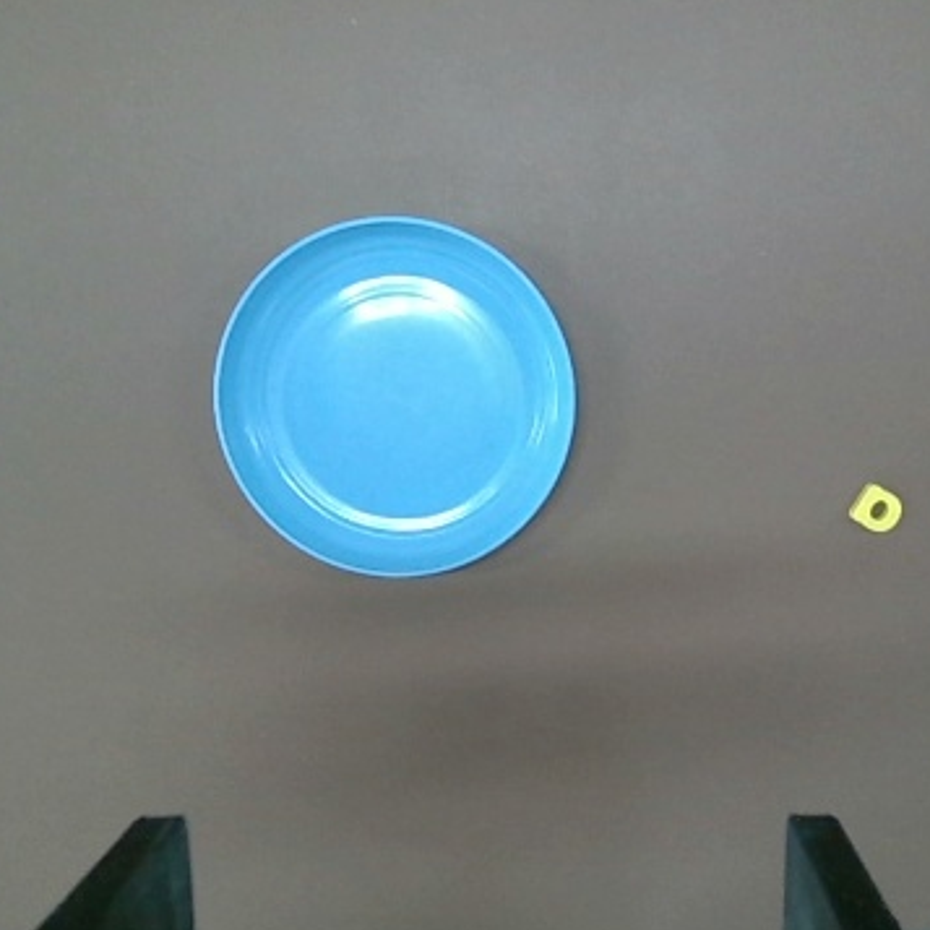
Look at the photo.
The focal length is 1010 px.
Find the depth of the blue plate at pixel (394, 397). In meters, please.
0.571
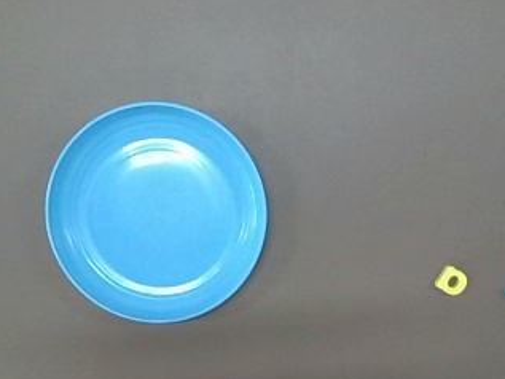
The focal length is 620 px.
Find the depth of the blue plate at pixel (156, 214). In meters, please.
0.569
